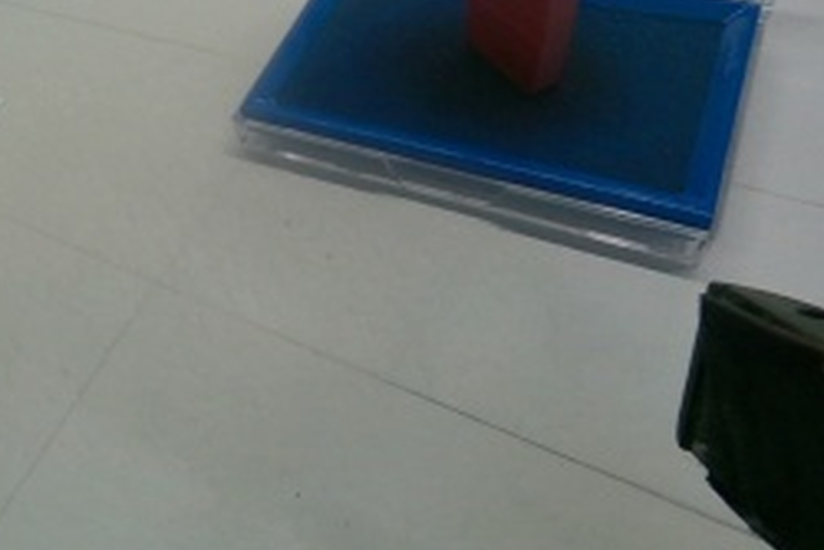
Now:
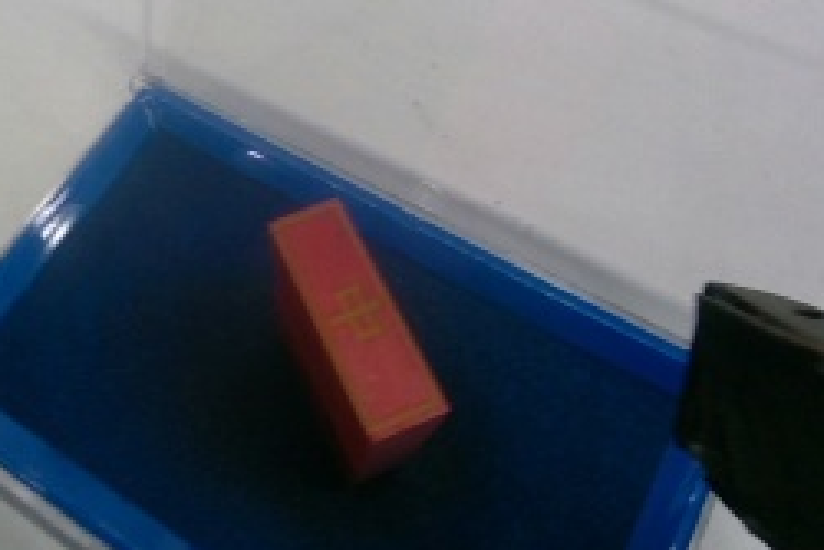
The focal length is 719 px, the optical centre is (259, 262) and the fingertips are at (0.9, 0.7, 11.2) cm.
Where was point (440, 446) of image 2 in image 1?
[579, 66]
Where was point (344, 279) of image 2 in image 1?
out of view
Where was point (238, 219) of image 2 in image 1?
out of view
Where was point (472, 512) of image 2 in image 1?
[609, 94]
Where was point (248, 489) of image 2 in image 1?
[470, 111]
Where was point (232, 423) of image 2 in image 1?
[448, 85]
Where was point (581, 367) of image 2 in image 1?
[652, 21]
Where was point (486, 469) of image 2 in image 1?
[610, 75]
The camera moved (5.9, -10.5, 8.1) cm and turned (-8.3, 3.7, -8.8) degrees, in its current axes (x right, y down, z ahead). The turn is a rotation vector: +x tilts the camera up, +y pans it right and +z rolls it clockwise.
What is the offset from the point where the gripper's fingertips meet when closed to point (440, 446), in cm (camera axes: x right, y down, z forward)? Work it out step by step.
Same point in image 1: (579, 66)
Lens distortion: small
Without the rotation = (579, 66) rotated by (8.3, -3.7, 8.8) degrees = (573, 6)
Parallax in y = 6 - 446 = -440 px
Pixels from centre = 6 - 262 = -256 px
Depth = (focal length · move down - pixels from centre · move ahead) / parallax = (719 · (-10.5) - (-256) · 8.1) / (-440) = (-7549.5 - (-2073.6)) / (-440) = -5475.9 / (-440) = 12.4 cm
Right of the camera = (x - centre x) · depth / focal length = (440 - 259) · 12.4 / 719 = 3.1 cm
Down from the camera = (y - centre y) · depth / focal length = (446 - 262) · 12.4 / 719 = 3.2 cm
Offset = (right, down, depth) - fingertips = (3.1, 3.2, 12.4) - (0.9, 0.7, 11.2) = (2.2, 2.5, 1.2) cm
If I closed now, would that point be between the fingertips? no
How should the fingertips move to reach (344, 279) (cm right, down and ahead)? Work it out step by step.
Same point in image 1: out of view, so can't triangulate
Estimated depth ≈ 10.2 cm
Right of the camera = (x - centre x) · depth / focal length = (344 - 259) · 10.2 / 719 = 1.2 cm
Down from the camera = (y - centre y) · depth / focal length = (279 - 262) · 10.2 / 719 = 0.2 cm
Offset = (right, down, depth) - fingertips = (1.2, 0.2, 10.2) - (0.9, 0.7, 11.2) = (0.3, -0.5, -1.0) cm
If I closed now, would that point be between the fingertips? yes
